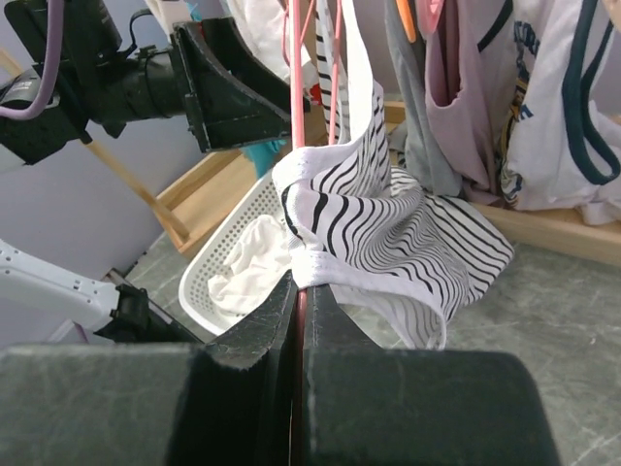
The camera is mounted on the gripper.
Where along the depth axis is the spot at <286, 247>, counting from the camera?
69.0cm

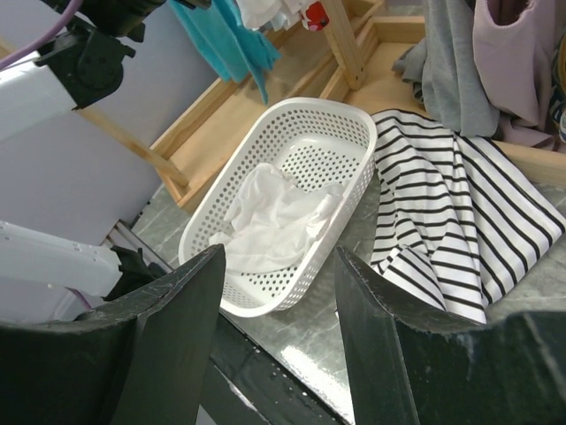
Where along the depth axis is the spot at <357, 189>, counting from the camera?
50.4cm

